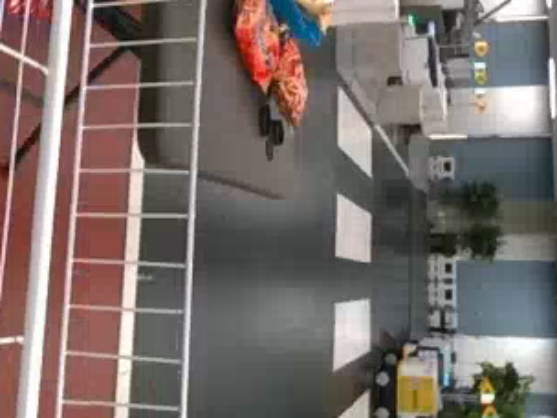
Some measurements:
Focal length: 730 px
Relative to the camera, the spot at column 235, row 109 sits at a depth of 1318 millimetres.
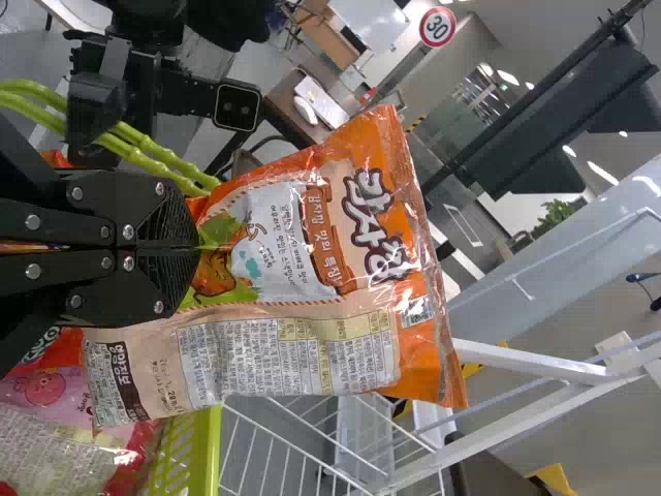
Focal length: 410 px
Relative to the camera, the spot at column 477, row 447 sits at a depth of 456 millimetres.
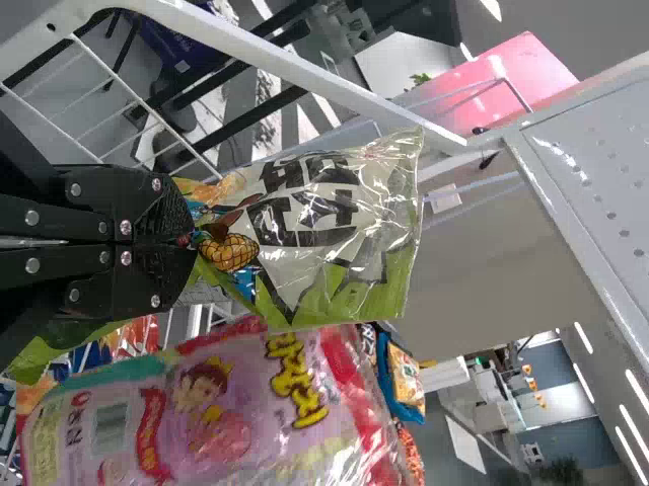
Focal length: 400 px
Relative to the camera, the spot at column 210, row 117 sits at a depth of 2594 millimetres.
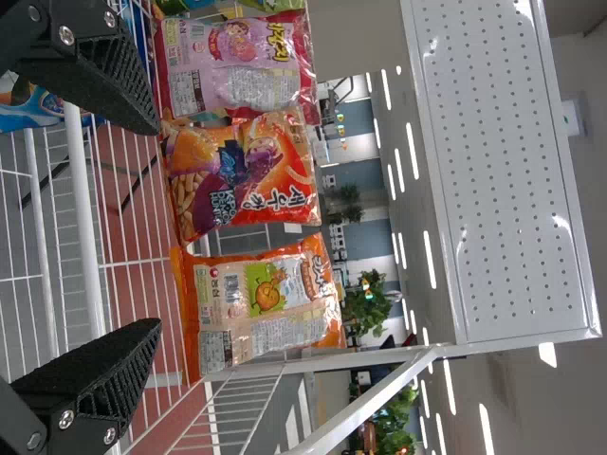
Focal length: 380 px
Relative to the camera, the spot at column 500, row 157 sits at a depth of 519 millimetres.
